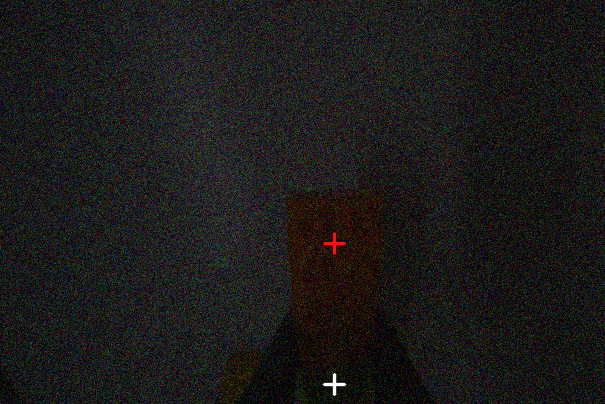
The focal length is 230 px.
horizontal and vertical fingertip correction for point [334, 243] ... right 1 mm, up 39 mm
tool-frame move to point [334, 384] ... right 2 mm, down 17 mm, back 11 mm
